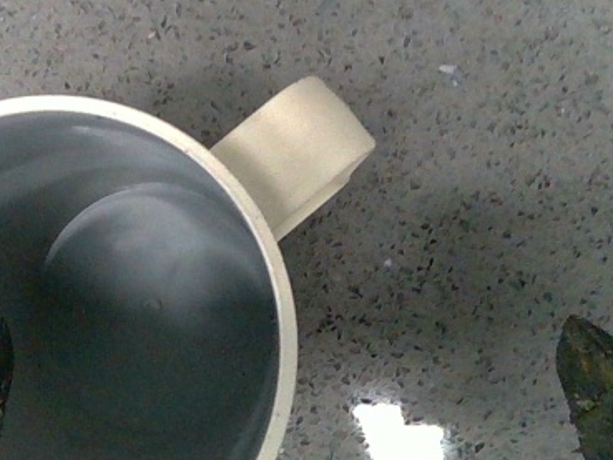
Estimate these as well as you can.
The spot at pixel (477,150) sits 7.9 in from the camera.
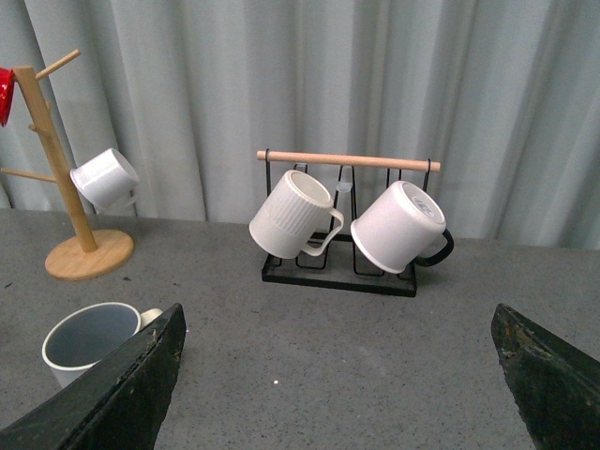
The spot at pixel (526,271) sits 23.0 in from the camera.
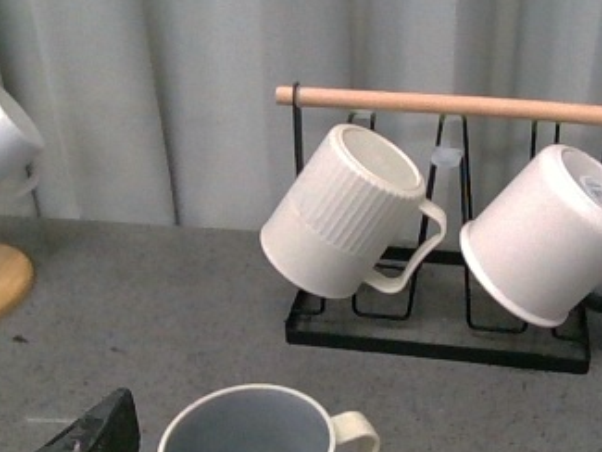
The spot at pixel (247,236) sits 27.9 in from the camera.
